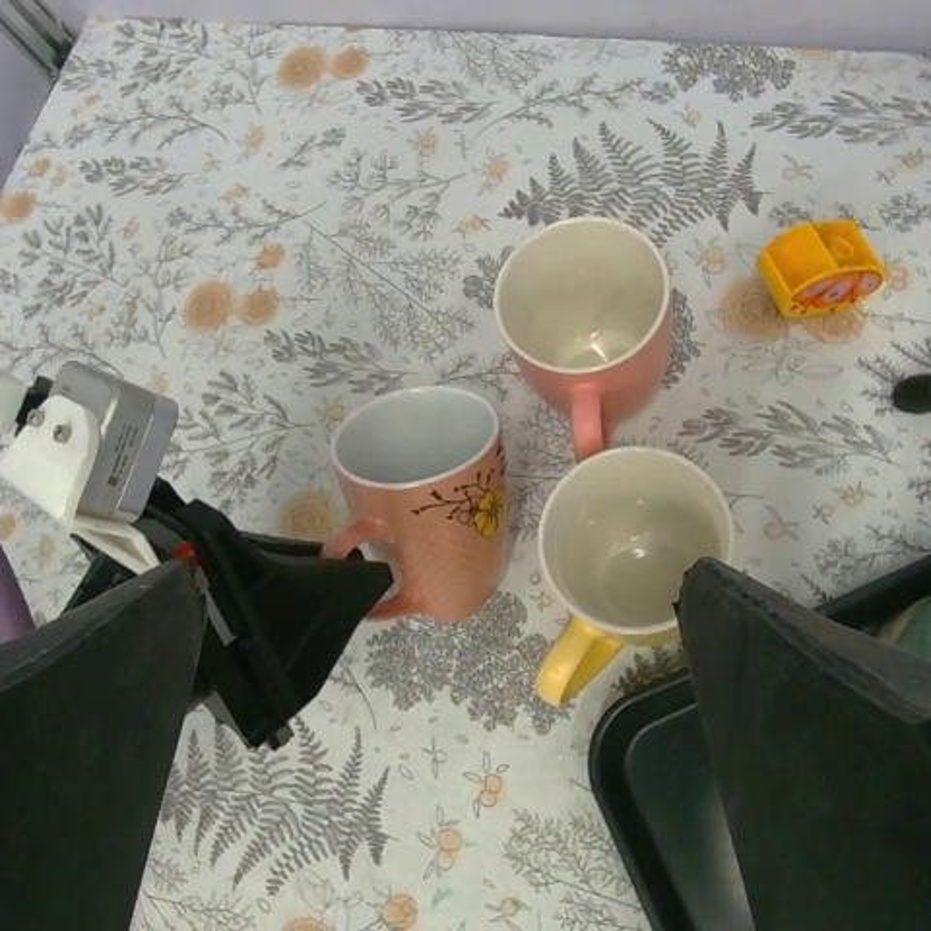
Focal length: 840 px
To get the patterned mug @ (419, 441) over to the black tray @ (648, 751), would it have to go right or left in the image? right
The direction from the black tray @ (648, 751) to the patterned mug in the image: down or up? up
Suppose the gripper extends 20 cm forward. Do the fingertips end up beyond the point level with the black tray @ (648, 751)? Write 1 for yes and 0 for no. 1
